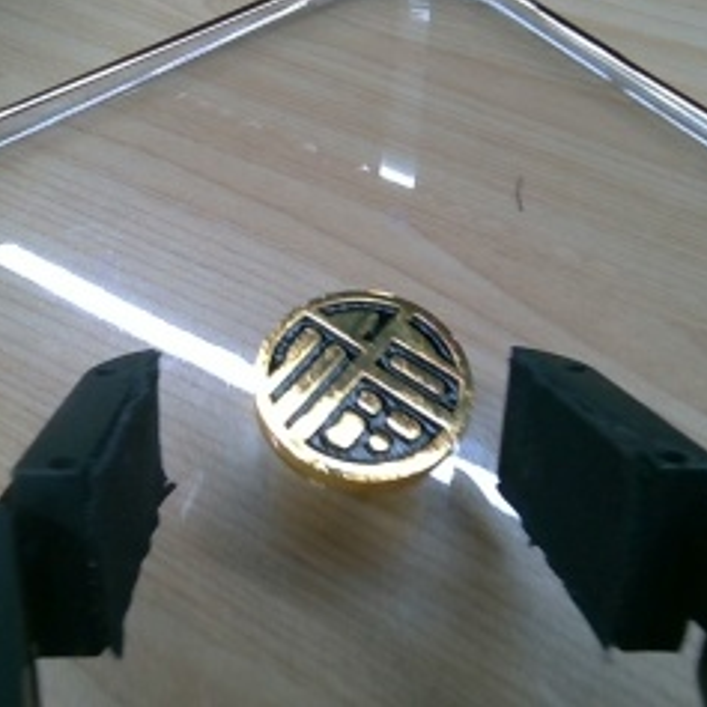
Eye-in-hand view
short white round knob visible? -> nope
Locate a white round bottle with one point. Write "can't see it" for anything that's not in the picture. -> can't see it
